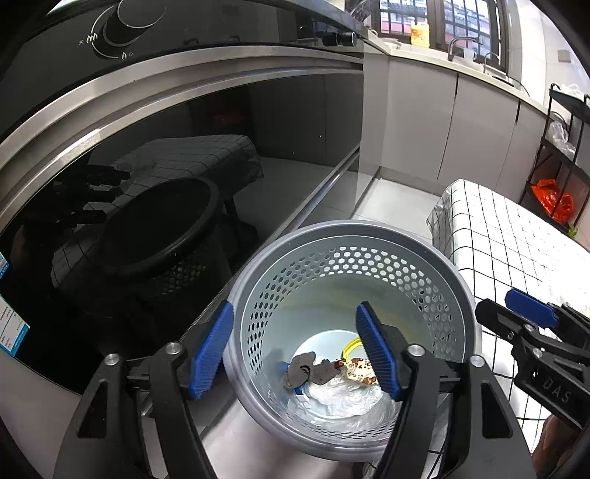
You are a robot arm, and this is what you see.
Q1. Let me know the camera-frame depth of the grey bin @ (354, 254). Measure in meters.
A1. ~0.307 m

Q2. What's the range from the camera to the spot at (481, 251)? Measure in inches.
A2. ~10.4 in

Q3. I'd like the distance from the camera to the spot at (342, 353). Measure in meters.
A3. ~0.397 m

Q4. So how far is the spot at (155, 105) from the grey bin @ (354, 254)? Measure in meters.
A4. ~0.293 m

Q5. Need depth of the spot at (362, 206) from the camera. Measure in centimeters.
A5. ~106.3 cm

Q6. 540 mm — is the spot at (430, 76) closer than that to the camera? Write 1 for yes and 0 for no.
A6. 0

